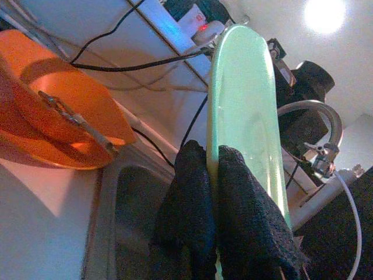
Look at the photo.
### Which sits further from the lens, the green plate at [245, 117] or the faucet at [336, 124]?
faucet

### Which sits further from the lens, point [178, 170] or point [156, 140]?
point [156, 140]

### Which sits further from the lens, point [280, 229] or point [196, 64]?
point [196, 64]

